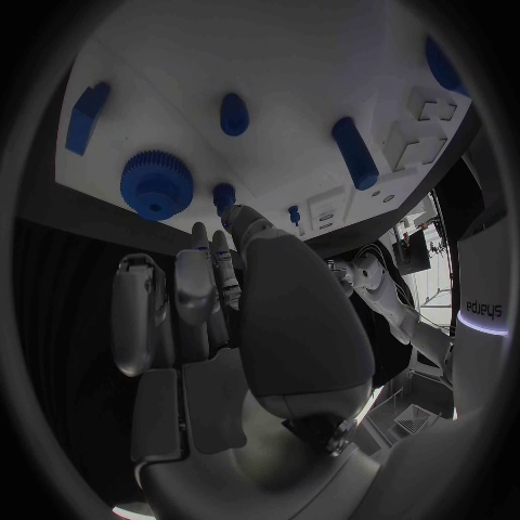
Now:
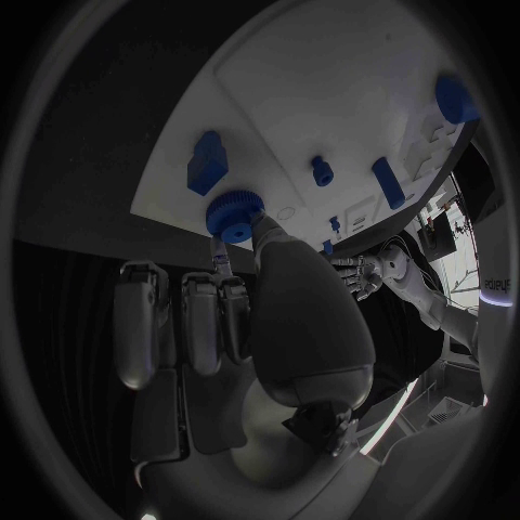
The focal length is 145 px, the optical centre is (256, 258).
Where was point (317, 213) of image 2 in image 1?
[267, 198]
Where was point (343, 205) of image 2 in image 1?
[304, 193]
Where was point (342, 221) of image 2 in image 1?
[305, 214]
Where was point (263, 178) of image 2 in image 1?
[177, 136]
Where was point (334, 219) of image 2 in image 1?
[293, 209]
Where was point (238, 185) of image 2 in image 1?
[148, 147]
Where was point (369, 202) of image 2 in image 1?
[337, 193]
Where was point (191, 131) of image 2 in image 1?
[86, 85]
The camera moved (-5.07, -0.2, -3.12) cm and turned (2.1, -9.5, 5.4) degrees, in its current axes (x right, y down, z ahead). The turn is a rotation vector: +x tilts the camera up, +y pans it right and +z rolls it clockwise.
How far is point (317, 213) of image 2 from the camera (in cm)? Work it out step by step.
In image 1: (267, 198)
Lens distortion: too large to triangulate
Estimated depth ≈ 19.0 cm
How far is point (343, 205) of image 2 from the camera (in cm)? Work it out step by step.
In image 1: (304, 193)
Lens distortion: too large to triangulate
Estimated depth ≈ 18.4 cm
